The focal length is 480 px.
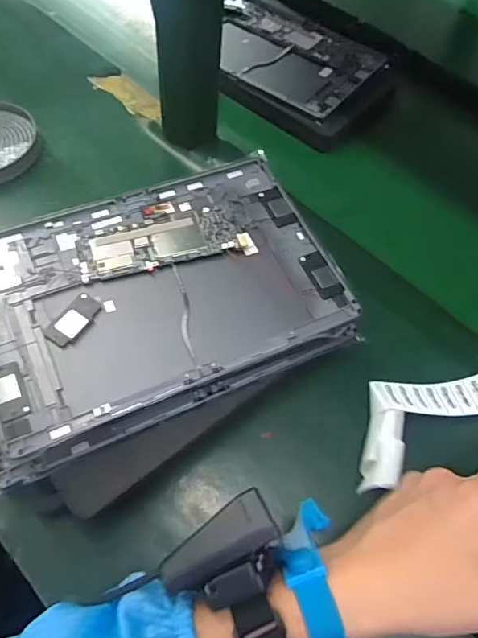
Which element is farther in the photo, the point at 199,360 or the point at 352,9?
the point at 352,9

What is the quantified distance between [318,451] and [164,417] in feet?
0.401

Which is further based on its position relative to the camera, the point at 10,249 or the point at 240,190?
the point at 240,190

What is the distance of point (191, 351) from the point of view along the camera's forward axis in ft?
1.084

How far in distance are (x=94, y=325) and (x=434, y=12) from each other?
94.8 centimetres

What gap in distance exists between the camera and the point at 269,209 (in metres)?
0.396

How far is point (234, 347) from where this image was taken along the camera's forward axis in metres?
0.334

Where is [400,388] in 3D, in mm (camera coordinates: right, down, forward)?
(130, 56, 392)

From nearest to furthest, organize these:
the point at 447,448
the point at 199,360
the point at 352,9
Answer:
the point at 199,360 < the point at 447,448 < the point at 352,9

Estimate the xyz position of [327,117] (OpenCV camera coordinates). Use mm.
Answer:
(101, -231, 559)

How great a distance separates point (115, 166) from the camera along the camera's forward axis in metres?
0.523

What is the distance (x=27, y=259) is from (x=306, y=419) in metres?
0.244

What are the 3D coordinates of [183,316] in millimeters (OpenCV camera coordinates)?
(-40, -2, 342)

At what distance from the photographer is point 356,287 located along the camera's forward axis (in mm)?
445

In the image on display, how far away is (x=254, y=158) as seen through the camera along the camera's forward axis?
0.417m

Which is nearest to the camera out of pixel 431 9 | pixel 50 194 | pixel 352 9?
pixel 50 194

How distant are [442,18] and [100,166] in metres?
0.761

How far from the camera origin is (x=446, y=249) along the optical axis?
484mm

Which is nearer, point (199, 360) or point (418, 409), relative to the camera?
point (199, 360)

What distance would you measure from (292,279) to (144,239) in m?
0.116

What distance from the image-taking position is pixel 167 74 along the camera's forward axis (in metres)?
0.471

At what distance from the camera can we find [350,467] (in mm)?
358

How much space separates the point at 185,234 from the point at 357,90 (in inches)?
14.14
